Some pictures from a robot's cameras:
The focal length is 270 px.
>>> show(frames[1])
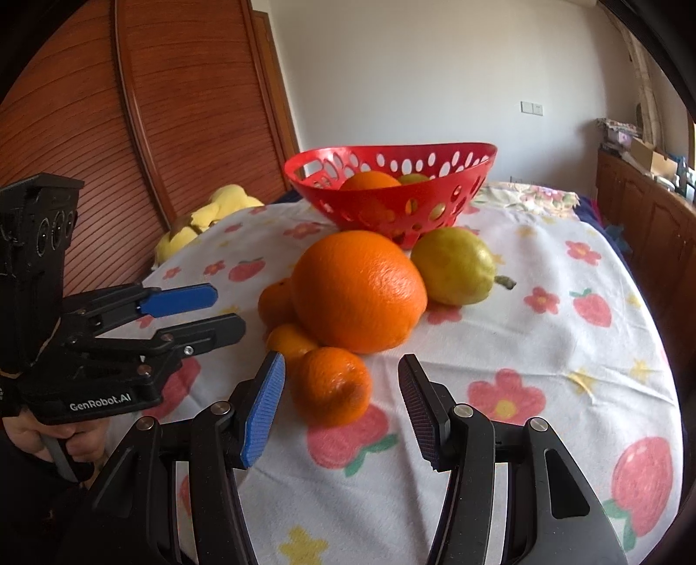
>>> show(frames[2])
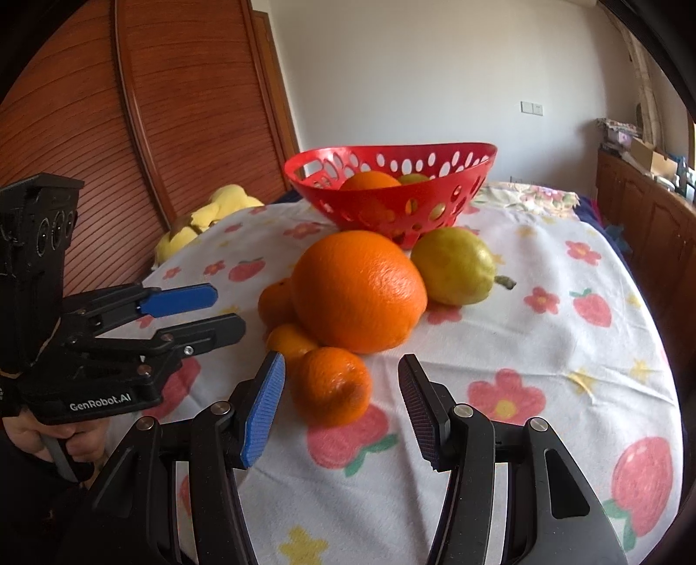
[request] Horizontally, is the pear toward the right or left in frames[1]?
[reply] right
